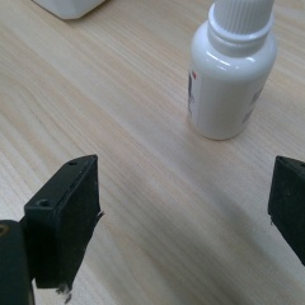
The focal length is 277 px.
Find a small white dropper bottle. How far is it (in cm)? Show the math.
Position in the image: (231, 81)
Endpoints: (191, 67), (270, 71)
Span in the image = √((270 − 191)² + (71 − 67)²) = 79 px
Physical span ≈ 2.8 cm
Depth = focal length × physical span ÷ span in the image = 277 × 2.8 ÷ 79 = 9.8 cm
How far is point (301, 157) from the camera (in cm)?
13.3
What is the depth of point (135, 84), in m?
0.155
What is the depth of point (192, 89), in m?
0.115
